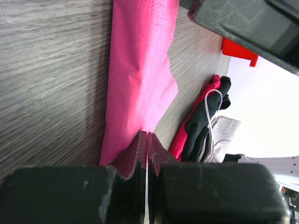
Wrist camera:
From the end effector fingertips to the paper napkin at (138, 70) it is 3 inches.
